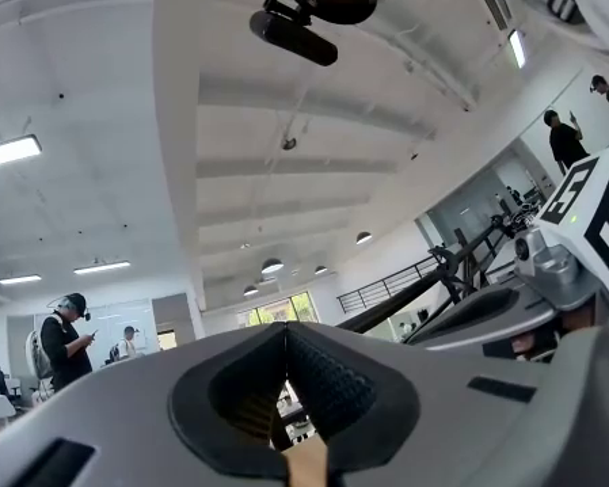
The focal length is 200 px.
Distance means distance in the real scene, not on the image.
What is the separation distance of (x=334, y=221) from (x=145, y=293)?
20.863 feet

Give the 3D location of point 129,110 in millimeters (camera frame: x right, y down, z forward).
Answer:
(-2086, -1573, 1653)

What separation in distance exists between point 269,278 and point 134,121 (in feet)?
21.97

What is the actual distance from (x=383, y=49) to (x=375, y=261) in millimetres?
6390

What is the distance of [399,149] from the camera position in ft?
16.30

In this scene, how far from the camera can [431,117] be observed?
4016mm

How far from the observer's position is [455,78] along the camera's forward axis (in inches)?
105.23

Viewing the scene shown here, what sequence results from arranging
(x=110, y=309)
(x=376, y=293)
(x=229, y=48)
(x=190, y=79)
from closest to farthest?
(x=190, y=79) → (x=229, y=48) → (x=110, y=309) → (x=376, y=293)

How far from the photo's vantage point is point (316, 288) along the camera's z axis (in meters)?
8.28

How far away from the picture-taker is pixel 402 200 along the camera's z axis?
602.8 cm

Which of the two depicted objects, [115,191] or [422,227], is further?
[422,227]

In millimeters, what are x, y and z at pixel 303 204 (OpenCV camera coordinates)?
(-30, -1083, 5566)

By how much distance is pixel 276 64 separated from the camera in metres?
1.97

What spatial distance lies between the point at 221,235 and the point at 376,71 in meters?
5.04

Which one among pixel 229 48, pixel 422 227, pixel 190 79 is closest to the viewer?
pixel 190 79

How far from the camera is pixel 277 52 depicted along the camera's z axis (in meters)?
1.82

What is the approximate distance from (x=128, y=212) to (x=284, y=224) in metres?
4.10

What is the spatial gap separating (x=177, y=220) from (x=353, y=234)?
6616 mm

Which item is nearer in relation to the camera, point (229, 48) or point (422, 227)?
point (229, 48)

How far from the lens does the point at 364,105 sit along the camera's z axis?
10.203ft

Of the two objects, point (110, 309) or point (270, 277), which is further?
point (270, 277)

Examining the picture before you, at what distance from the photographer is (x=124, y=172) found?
2.38 m

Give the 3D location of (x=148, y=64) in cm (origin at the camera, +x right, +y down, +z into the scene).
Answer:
(-161.7, -187.1, 132.5)
